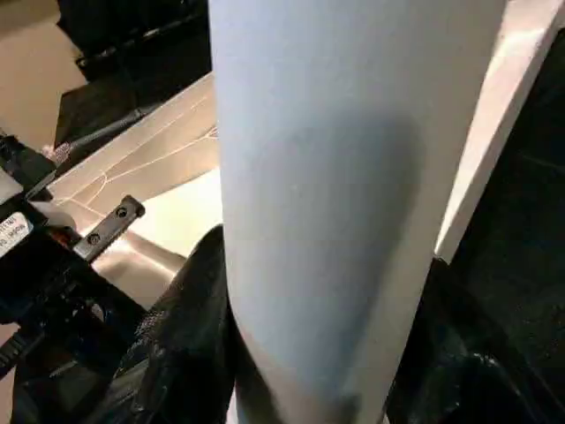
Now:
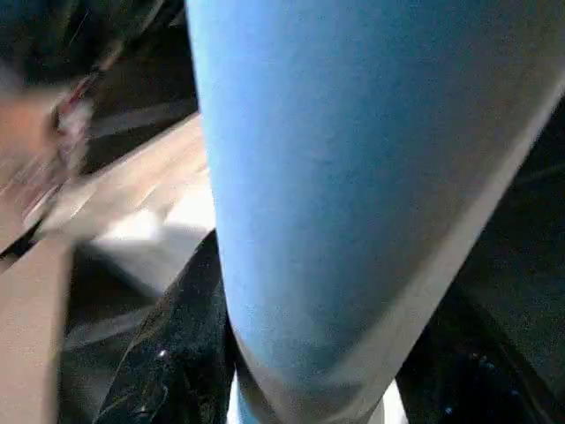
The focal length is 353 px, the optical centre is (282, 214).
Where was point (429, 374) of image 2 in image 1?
on the gripper
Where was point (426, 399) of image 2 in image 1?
on the gripper
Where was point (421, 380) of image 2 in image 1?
on the gripper
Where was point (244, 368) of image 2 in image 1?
on the gripper
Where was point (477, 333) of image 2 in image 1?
on the gripper
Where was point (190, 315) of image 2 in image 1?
on the gripper
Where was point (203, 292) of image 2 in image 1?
on the gripper
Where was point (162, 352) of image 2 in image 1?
on the gripper
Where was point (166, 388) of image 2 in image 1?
on the gripper
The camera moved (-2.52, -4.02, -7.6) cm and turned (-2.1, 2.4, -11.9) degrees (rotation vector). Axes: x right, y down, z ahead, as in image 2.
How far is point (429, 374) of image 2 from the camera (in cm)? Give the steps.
In image 1: it moves with the camera, so can't triangulate
Estimated depth: about 6.7 cm
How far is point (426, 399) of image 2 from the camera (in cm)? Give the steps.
In image 1: it moves with the camera, so can't triangulate
Estimated depth: about 6.8 cm
